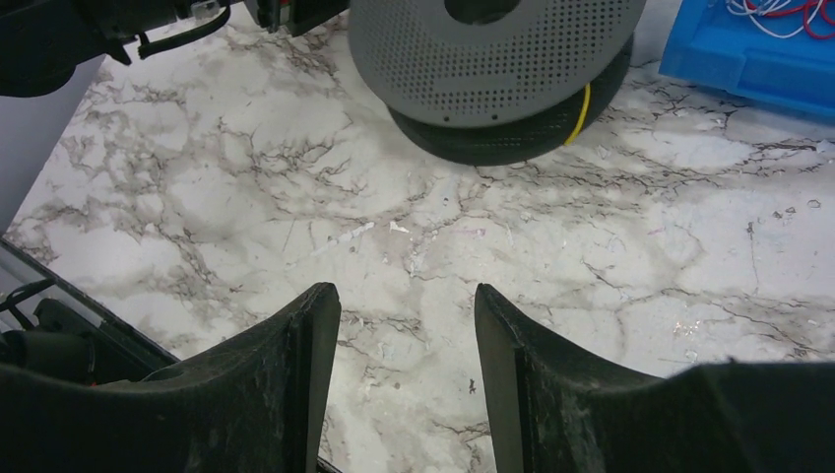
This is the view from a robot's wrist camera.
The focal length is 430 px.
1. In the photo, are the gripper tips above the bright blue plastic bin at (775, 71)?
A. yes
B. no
B.
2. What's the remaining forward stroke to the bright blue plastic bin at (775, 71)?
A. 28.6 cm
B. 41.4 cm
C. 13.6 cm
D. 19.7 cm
C.
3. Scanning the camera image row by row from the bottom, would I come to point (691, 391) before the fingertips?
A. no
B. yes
B.
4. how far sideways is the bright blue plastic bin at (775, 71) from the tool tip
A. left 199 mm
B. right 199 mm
B.
